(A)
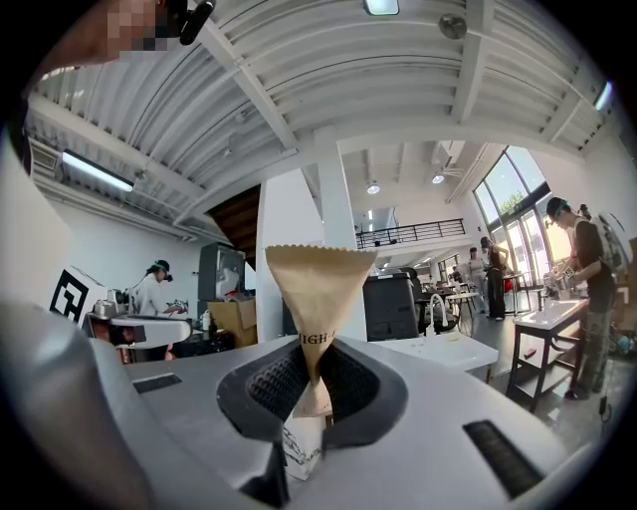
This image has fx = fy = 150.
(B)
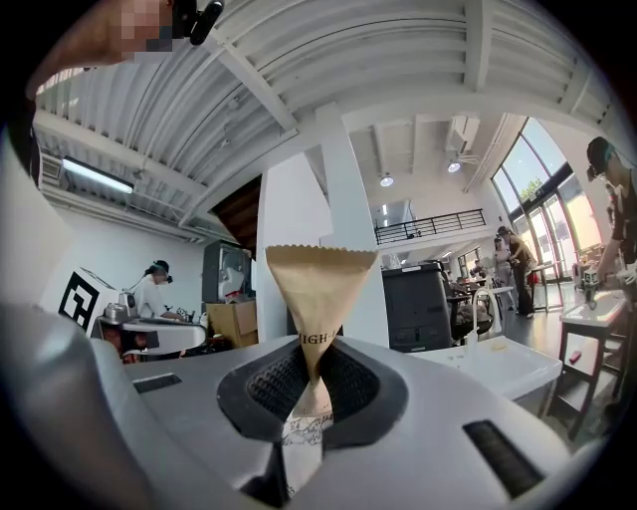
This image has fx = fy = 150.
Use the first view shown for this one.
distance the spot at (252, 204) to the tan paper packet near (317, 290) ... 8.3 feet
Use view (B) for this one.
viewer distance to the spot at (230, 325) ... 3.5 feet
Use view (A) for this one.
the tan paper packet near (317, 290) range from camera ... 0.3 feet
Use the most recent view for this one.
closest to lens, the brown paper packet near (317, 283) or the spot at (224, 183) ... the brown paper packet near (317, 283)
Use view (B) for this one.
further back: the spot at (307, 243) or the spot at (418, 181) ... the spot at (418, 181)
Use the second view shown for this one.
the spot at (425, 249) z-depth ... 16.6 feet
